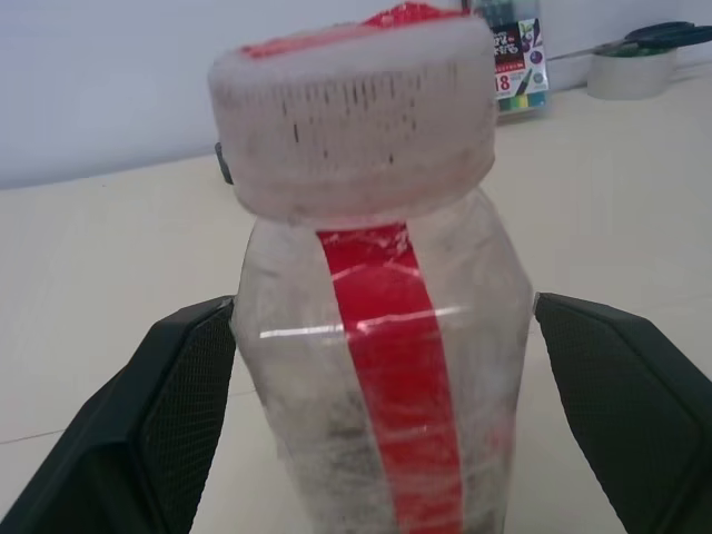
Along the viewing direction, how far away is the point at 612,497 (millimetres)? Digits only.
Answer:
73
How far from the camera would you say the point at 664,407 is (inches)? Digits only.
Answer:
2.4
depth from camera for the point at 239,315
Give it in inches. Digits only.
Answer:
3.4
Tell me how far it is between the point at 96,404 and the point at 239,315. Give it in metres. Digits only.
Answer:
0.030
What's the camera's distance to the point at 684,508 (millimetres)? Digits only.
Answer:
61
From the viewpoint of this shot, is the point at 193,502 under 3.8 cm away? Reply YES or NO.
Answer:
NO
